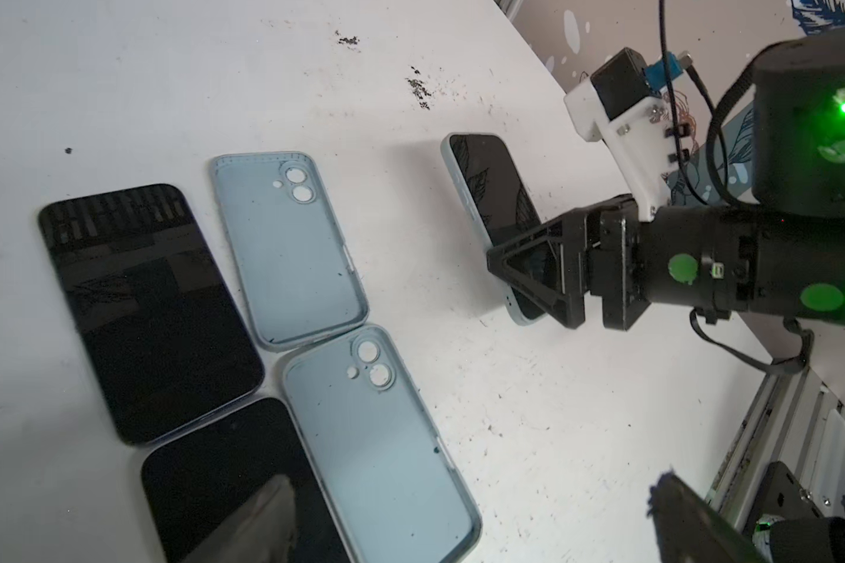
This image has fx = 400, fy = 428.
### If you stood beside the camera facing the same way as the lens, which side is the glossy dark phone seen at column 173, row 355 on, right or left?
left

### In a 180-degree rotated copy of this photo, is the gripper to the right of the glossy dark phone?
no

